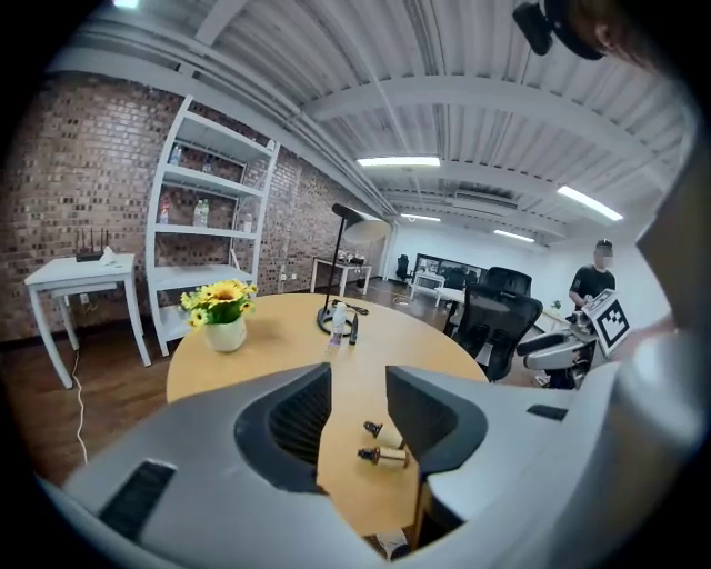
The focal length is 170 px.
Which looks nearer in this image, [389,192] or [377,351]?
[377,351]

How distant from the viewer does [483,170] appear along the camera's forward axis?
7.212ft

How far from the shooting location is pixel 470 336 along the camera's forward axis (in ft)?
3.472

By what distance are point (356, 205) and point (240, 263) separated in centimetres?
316.5

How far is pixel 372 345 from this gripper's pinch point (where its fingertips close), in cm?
49.2

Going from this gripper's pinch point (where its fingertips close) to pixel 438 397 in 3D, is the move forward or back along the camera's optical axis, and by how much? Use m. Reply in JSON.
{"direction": "back", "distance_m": 0.050}

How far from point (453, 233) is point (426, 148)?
127.17 inches

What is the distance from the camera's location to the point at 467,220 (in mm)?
4622

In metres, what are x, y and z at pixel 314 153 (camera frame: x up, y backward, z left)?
(2.203, -2.488, 0.775)

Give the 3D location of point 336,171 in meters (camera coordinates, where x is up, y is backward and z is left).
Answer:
(2.219, -3.090, 0.475)

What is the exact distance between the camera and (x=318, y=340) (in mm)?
526

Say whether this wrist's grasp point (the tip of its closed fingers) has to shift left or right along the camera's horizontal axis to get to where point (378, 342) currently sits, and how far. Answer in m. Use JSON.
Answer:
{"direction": "right", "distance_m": 0.062}

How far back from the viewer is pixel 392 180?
12.714ft

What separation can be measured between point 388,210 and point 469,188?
106.60 inches

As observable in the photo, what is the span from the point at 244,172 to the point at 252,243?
935 millimetres

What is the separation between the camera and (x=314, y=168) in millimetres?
2642

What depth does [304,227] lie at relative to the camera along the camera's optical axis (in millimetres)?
2848

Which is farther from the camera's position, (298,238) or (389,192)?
(389,192)

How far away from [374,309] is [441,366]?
50.2cm

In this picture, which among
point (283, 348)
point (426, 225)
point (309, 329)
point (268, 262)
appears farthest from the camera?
point (426, 225)

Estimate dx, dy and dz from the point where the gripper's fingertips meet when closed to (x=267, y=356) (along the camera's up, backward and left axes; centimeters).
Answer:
(-15.2, -28.1, 25.3)

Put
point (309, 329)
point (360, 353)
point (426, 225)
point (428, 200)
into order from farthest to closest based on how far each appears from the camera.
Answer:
point (426, 225), point (428, 200), point (309, 329), point (360, 353)

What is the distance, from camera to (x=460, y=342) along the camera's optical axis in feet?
3.630

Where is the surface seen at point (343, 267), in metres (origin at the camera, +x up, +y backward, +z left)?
(0.213, -2.923, 0.268)

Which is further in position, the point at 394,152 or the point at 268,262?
the point at 394,152

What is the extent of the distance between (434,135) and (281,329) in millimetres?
3110

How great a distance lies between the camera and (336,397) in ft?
1.053
